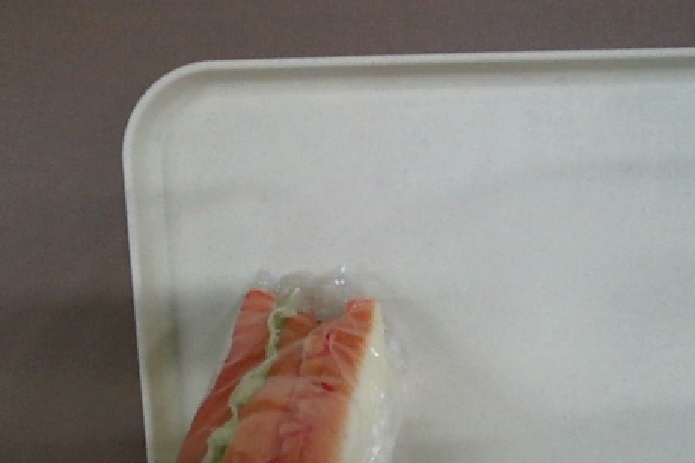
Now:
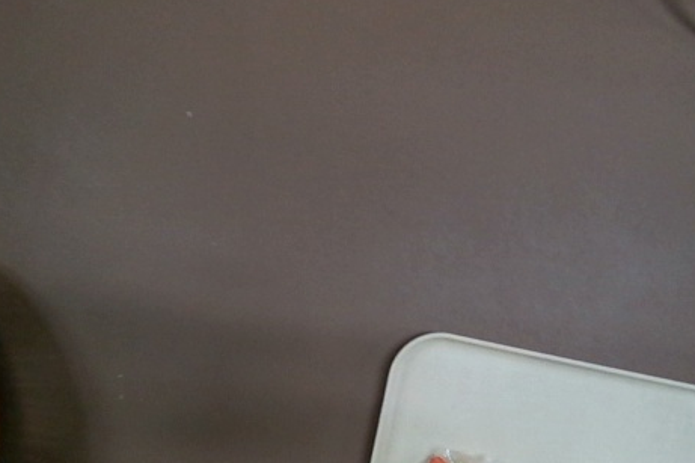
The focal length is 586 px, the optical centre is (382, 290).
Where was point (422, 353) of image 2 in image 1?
[184, 112]
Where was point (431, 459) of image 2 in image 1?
[247, 293]
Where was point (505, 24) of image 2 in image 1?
out of view
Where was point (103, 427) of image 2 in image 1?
out of view
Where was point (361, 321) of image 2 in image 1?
[64, 84]
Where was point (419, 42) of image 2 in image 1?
out of view
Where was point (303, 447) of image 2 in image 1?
[31, 327]
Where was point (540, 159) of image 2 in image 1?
out of view
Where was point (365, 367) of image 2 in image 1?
[95, 163]
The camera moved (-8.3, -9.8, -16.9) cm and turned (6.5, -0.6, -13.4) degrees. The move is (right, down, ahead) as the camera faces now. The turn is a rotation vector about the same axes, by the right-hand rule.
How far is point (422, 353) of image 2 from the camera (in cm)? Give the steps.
Match in image 1: (184, 112)
Lens distortion: small
Corrected for the turn = (184, 112) rotated by (-6.5, 0.6, 13.4) degrees = (234, 144)
Disparity in y = 144 - 353 = -209 px
Pixels from centre = 144 - 290 = -146 px
Depth = (focal length · move down - pixels from centre · move ahead) / disparity = (586 · (-9.8) - (-146) · (-16.9)) / (-209) = (-5742.8 - 2467.4) / (-209) = -8210.2 / (-209) = 39.3 cm
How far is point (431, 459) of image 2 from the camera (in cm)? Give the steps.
Match in image 1: (247, 293)
Lens distortion: small
Corrected for the turn = (247, 293) rotated by (-6.5, 0.6, 13.4) degrees = (248, 328)
Disparity in x = 248 - 431 = -183 px
Pixels from centre = 248 - 382 = -134 px
Depth = (focal length · move right - pixels from centre · move ahead) / disparity = (586 · (-8.3) - (-134) · (-16.9)) / (-183) = (-4863.8 - 2264.6) / (-183) = -7128.4 / (-183) = 39.0 cm
